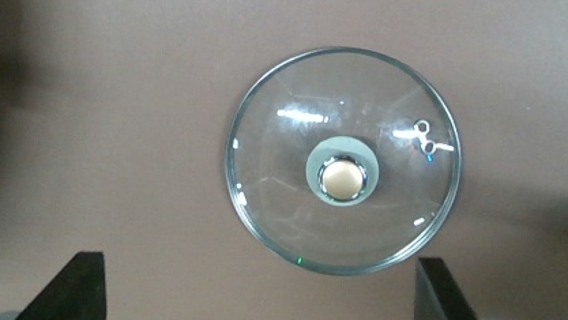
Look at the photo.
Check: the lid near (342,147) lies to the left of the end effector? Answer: Nope
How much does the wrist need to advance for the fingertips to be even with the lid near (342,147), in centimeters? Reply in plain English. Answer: In the pointing direction, the distance still to close between the jaws and the lid near (342,147) is 34.2 cm.
